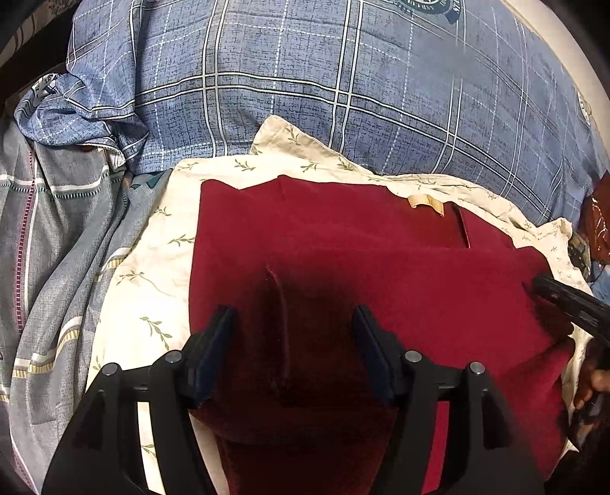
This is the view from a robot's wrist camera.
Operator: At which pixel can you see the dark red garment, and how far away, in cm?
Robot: column 343, row 259, 14 cm
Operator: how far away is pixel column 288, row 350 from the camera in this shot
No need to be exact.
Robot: It's 10 cm away.
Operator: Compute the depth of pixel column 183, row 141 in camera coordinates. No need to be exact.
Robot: About 24 cm from the camera.
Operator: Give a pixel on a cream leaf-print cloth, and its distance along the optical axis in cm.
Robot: column 153, row 274, 14 cm
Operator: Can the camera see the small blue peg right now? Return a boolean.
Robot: false
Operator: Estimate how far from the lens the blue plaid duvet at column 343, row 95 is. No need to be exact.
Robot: It's 21 cm away.
